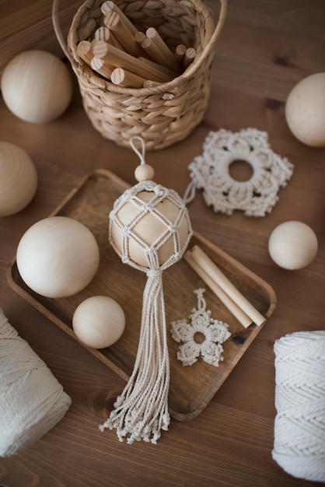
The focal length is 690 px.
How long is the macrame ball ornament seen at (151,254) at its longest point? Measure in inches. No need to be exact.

close to 9 inches

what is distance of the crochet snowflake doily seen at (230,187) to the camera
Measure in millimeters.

Roughly 585 millimeters.

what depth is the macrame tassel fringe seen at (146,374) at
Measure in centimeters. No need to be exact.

53 centimeters.

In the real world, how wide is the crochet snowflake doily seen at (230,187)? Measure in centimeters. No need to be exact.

Somewhere near 9 centimeters.

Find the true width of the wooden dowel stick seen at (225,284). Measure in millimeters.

About 9 millimeters across.

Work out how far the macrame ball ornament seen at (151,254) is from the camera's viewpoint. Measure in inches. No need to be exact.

20 inches.

